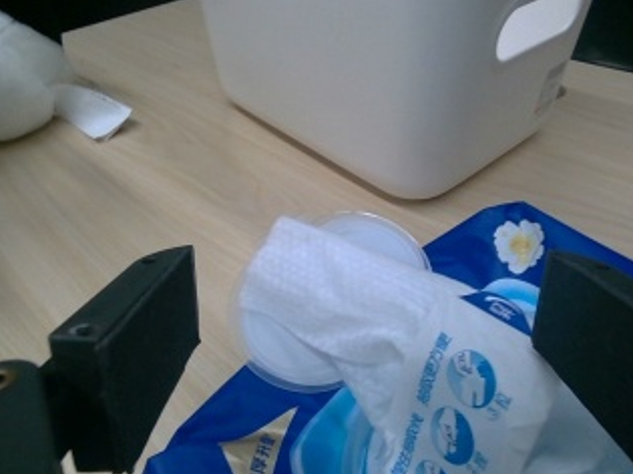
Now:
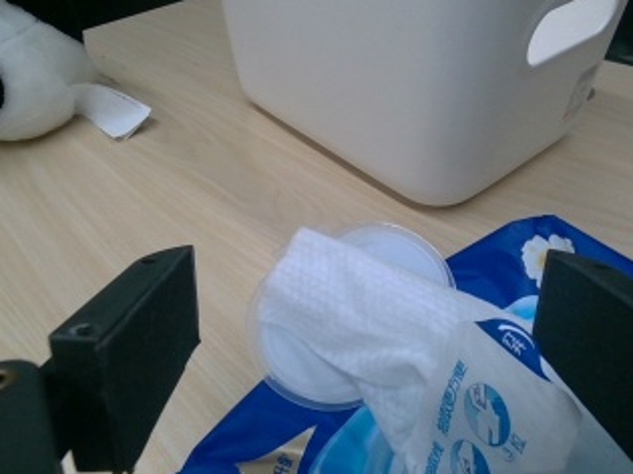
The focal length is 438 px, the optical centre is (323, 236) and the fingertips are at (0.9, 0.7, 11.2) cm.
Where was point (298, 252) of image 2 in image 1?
[278, 239]
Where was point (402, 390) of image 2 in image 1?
[380, 367]
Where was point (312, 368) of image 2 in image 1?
[293, 351]
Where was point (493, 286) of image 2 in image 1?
[468, 270]
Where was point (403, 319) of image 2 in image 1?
[380, 299]
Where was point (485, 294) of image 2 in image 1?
[460, 276]
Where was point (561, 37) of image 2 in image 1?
[529, 35]
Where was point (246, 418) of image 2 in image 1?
[228, 401]
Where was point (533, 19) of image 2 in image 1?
[500, 18]
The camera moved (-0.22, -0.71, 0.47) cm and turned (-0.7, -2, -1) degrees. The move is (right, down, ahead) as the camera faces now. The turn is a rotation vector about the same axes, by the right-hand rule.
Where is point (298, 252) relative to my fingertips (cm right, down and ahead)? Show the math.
Match in image 1: (278, 239)
Lens distortion: small
With the camera's turn undone = (278, 239) rotated by (0.7, 2, 1) degrees = (293, 233)
Shift in y = 233 - 252 = -19 px
Pixels from centre = 233 - 236 = -3 px
Depth = (focal length · move down - pixels from centre · move ahead) / shift = (438 · (-0.71) - (-3) · 0.47) / (-19) = (-310.98 - (-1.41)) / (-19) = -309.57 / (-19) = 16.3 cm
Right of the camera = (x - centre x) · depth / focal length = (298 - 323) · 16.3 / 438 = -0.9 cm
Down from the camera = (y - centre y) · depth / focal length = (252 - 236) · 16.3 / 438 = 0.6 cm
Offset = (right, down, depth) - fingertips = (-0.9, 0.6, 16.3) - (0.9, 0.7, 11.2) = (-1.8, -0.1, 5.1) cm
Between the fingers? no
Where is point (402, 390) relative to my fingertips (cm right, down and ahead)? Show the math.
Match in image 1: (380, 367)
Lens distortion: small
With the camera's turn undone = (380, 367) rotated by (0.7, 2, 1) degrees = (393, 363)
Shift in y = 363 - 390 = -27 px
Pixels from centre = 363 - 236 = 127 px
Depth = (focal length · move down - pixels from centre · move ahead) / shift = (438 · (-0.71) - 127 · 0.47) / (-27) = (-310.98 - 59.69) / (-27) = -370.67 / (-27) = 13.7 cm
Right of the camera = (x - centre x) · depth / focal length = (402 - 323) · 13.7 / 438 = 2.5 cm
Down from the camera = (y - centre y) · depth / focal length = (390 - 236) · 13.7 / 438 = 4.8 cm
Offset = (right, down, depth) - fingertips = (2.5, 4.8, 13.7) - (0.9, 0.7, 11.2) = (1.6, 4.1, 2.5) cm
Between the fingers? no
